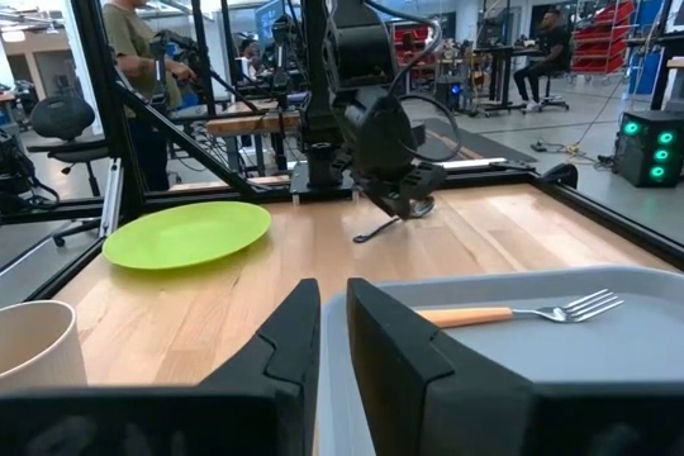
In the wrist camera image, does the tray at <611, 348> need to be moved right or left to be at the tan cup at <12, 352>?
left
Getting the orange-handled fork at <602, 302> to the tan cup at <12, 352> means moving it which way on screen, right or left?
left
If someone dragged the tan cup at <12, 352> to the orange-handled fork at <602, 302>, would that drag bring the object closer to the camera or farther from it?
farther
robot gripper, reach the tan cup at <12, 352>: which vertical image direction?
down
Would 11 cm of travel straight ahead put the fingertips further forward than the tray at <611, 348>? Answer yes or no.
no
